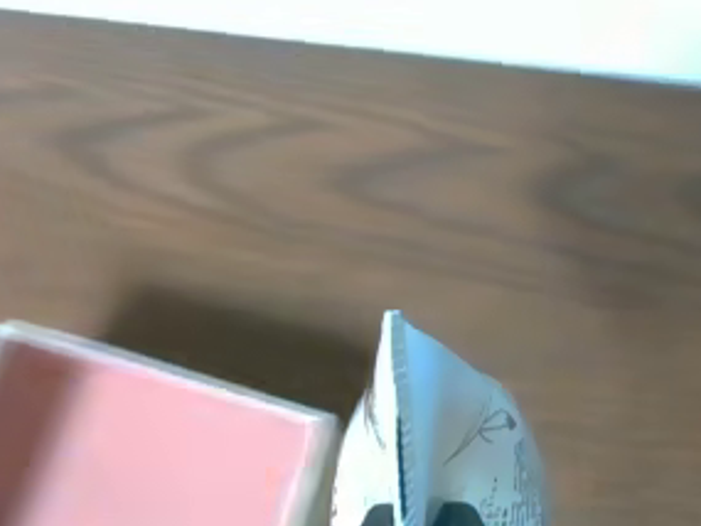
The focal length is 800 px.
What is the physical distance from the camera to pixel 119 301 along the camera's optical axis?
0.53 metres

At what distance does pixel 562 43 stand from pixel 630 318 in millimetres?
182

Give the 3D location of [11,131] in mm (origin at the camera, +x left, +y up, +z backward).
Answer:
(243, 95, -598)

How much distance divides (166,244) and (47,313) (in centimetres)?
8.9

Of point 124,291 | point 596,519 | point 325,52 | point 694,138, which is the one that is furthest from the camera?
point 325,52

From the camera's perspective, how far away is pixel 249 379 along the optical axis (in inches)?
19.63

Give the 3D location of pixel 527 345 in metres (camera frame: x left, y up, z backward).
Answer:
(-0.108, -0.050, -0.474)

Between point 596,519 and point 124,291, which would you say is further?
point 124,291

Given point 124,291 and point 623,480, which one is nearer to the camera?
point 623,480

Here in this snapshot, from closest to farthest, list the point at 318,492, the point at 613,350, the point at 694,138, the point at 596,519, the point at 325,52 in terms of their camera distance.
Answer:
the point at 318,492 < the point at 596,519 < the point at 613,350 < the point at 694,138 < the point at 325,52

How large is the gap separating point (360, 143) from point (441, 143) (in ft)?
0.18

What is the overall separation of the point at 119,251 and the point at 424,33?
25.0 cm

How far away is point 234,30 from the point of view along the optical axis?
58.7 centimetres

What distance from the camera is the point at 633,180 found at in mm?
499

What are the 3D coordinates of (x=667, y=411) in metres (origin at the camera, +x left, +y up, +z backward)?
(-0.184, -0.086, -0.446)

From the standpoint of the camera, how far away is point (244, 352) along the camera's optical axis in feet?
1.66

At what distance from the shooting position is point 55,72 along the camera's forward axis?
60.9 cm

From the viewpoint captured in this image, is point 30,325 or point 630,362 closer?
point 630,362

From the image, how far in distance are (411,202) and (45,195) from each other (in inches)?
10.11

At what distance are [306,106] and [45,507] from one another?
30.6 centimetres

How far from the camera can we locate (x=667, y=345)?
458 mm

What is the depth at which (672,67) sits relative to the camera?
0.50 meters

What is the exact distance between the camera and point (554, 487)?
0.44 metres
